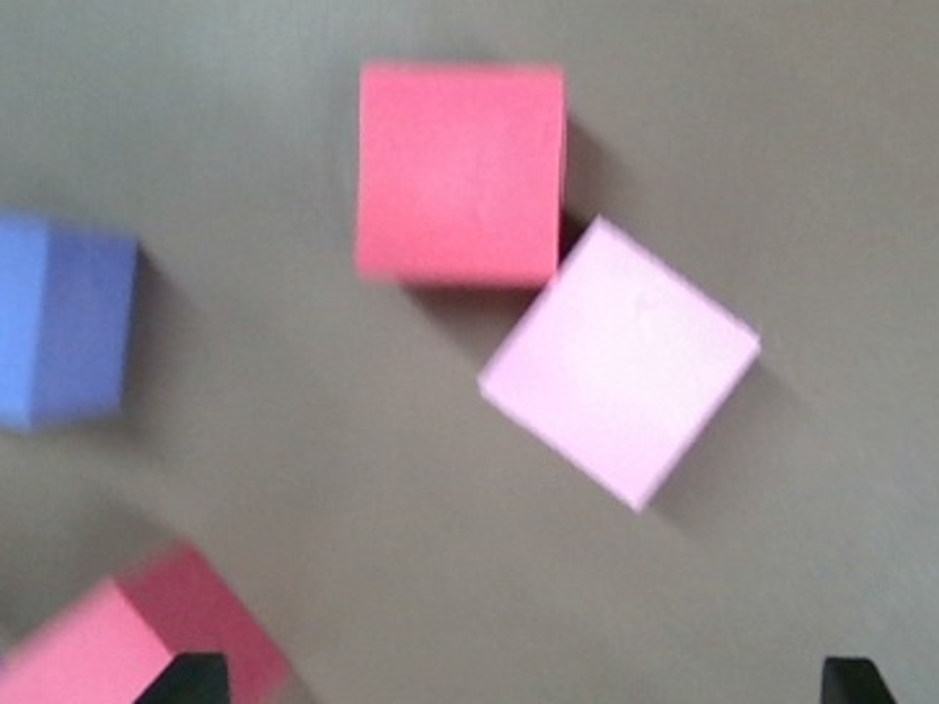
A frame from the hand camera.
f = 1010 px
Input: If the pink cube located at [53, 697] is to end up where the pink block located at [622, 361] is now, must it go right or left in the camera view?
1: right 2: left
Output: 1
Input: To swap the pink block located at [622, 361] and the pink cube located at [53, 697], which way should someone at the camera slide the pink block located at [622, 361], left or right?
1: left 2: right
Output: 1
